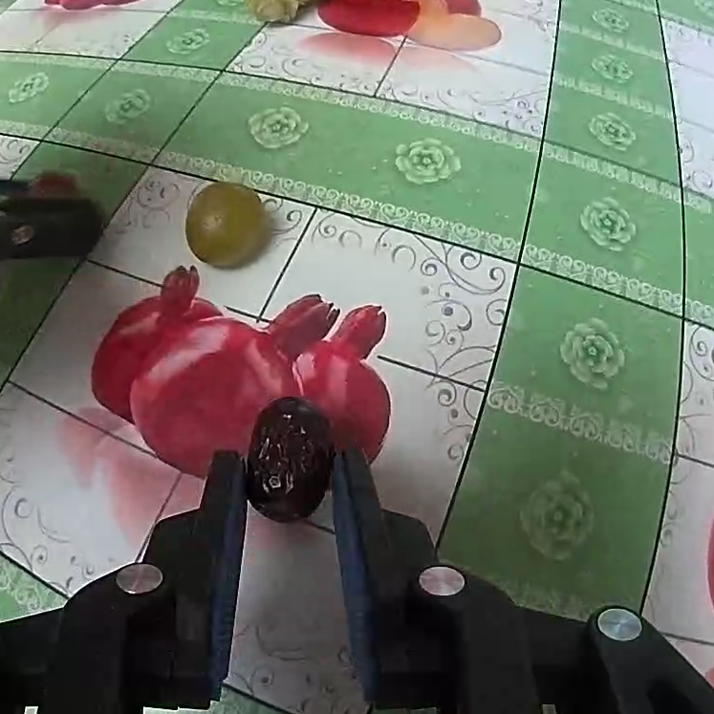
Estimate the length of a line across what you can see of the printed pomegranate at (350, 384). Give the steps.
Actual span: about 2.2 cm
Edge pixels: (301, 386), (382, 383)
Apparent span = sqrt((382 - 301)^2 + (386 - 383)^2) = 81 px
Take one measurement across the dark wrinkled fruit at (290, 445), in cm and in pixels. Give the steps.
Actual span: about 2.8 cm
Edge pixels: (282, 521), (296, 397)
Apparent span = sqrt((296 - 282)^2 + (521 - 397)^2) = 125 px
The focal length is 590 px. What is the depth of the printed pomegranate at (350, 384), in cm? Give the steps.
Depth = focal length * actual span / apparent span = 590 * 2.2 / 81 = 16.0 cm
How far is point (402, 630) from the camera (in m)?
0.07
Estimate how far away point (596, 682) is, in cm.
5.5
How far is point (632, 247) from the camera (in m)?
0.17
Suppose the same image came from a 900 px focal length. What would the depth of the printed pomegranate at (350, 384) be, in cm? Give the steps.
Depth = focal length * actual span / apparent span = 900 * 2.2 / 81 = 24.4 cm
